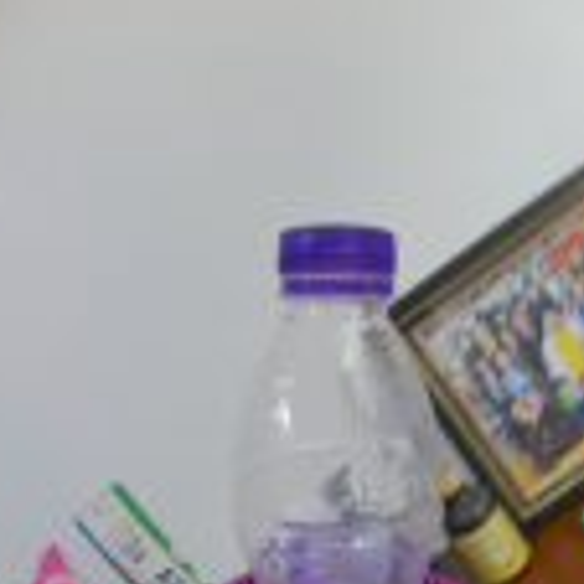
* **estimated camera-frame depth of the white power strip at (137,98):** Can't see any white power strip
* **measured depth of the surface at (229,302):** 63 cm
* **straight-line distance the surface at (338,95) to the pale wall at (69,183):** 45 cm
